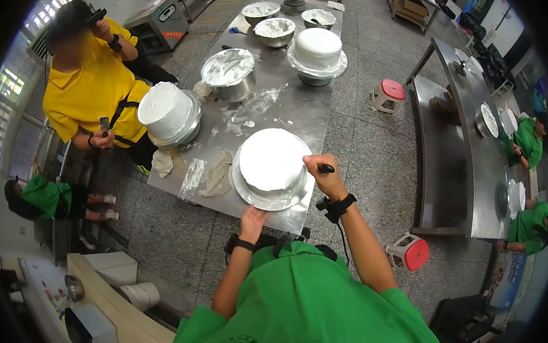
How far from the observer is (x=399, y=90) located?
1.374 m

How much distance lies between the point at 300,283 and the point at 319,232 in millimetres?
1136

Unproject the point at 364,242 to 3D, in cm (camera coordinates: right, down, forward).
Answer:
(20.7, 16.1, 38.3)

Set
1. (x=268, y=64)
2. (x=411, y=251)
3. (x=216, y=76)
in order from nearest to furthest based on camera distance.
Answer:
1. (x=216, y=76)
2. (x=268, y=64)
3. (x=411, y=251)

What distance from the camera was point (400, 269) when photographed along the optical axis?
3.873ft

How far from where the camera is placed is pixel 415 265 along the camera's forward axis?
1.066 metres

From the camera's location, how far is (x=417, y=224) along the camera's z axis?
1214 mm

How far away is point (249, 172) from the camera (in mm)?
564

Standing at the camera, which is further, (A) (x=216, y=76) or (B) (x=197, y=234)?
(B) (x=197, y=234)

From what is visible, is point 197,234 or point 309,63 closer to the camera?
point 309,63

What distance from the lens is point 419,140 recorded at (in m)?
1.409

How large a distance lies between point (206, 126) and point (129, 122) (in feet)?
1.349

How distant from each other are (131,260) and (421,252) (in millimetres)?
2559

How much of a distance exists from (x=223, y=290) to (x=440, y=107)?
2.232 metres

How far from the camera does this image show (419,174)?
1361mm

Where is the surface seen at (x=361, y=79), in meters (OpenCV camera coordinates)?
(0.901, -0.950, 1.663)

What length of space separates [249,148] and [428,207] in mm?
1513

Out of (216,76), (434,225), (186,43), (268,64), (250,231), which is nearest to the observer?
(250,231)

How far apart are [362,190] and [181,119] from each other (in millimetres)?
1374

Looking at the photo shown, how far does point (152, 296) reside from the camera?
1.150 m

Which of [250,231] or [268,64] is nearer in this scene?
[250,231]

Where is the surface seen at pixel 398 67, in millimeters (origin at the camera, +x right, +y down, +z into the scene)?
(1458, -1237, 1664)

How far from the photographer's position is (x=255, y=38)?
3.116 feet
